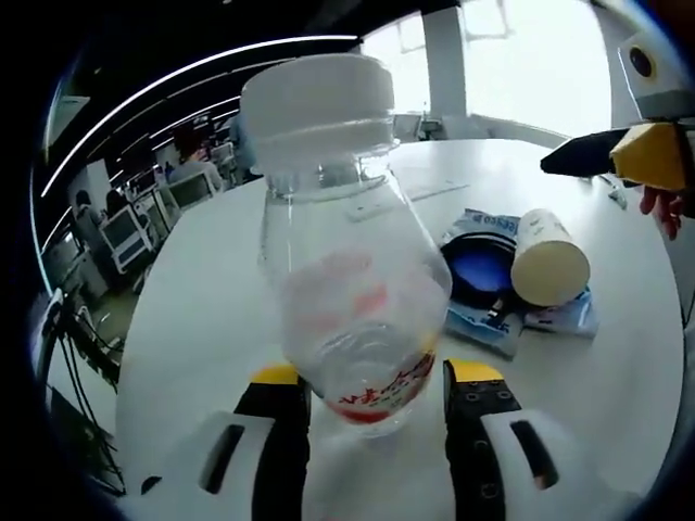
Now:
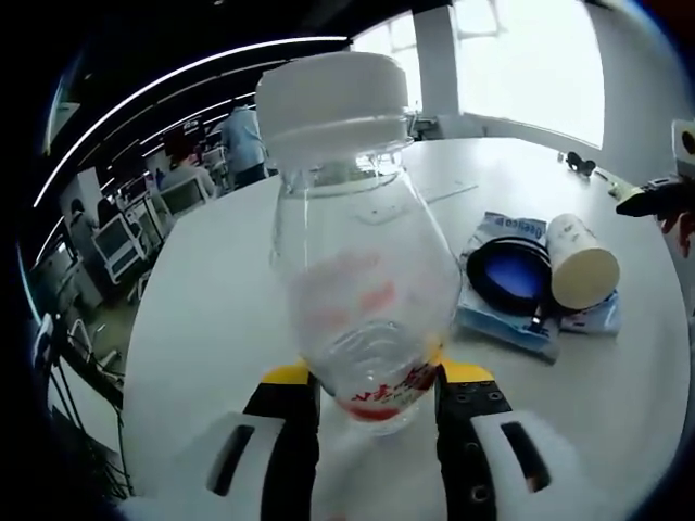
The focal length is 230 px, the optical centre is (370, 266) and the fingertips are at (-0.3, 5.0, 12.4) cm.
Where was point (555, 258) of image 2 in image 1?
[517, 252]
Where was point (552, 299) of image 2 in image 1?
[514, 293]
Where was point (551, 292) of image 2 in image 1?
[512, 286]
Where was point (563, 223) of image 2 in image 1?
[531, 217]
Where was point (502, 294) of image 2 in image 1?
[467, 289]
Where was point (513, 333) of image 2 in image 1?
[465, 325]
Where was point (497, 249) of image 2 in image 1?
[469, 244]
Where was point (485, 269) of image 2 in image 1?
[453, 263]
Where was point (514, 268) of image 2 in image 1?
[484, 264]
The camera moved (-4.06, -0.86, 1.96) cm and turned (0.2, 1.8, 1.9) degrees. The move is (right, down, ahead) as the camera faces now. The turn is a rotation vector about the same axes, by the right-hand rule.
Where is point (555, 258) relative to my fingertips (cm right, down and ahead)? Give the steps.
In image 1: (517, 252)
Lens distortion: too large to triangulate
Depth ~ 15.2 cm
Right of the camera ~ 16.0 cm
Down from the camera ~ -0.7 cm
From the fingertips = (right, down, depth) - fingertips = (16.0, -0.7, 15.2) - (-0.3, 5.0, 12.4) = (16.3, -5.7, 2.8) cm
Would the fingertips close on that exact spot? no
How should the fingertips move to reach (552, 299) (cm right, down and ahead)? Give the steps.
In image 1: (514, 293)
Lens distortion: too large to triangulate
Depth ~ 17.0 cm
Right of the camera ~ 17.6 cm
Down from the camera ~ 3.2 cm
From the fingertips = (right, down, depth) - fingertips = (17.6, 3.2, 17.0) - (-0.3, 5.0, 12.4) = (17.9, -1.8, 4.6) cm
Would the fingertips close on that exact spot? no
